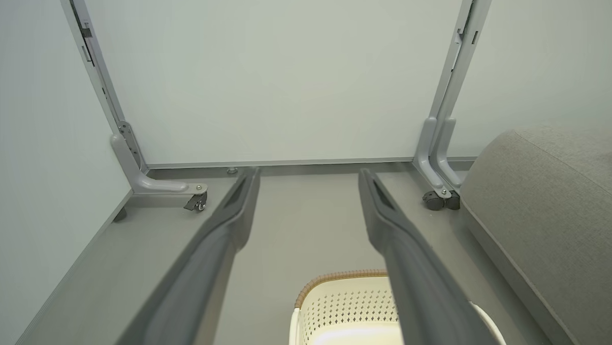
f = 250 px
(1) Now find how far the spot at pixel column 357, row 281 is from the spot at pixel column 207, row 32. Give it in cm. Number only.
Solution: 68.2
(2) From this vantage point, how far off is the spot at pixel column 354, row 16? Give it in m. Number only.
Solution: 0.631
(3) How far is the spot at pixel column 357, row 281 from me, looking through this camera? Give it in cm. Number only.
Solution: 46.4
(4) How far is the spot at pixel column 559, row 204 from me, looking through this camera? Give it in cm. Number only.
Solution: 43.2
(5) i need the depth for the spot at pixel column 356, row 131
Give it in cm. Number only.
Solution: 83.7
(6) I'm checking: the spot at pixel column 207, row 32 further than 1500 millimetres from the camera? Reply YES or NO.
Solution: NO
